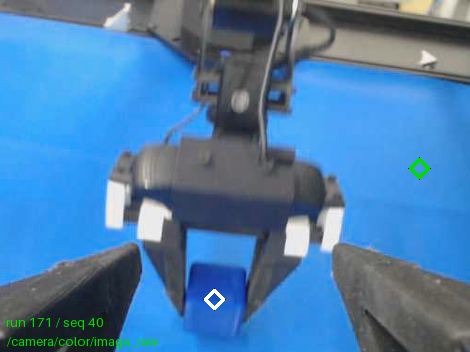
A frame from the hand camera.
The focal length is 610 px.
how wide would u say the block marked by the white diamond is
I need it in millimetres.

approximately 38 mm

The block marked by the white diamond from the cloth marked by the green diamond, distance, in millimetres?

approximately 339 mm

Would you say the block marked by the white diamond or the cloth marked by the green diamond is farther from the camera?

the cloth

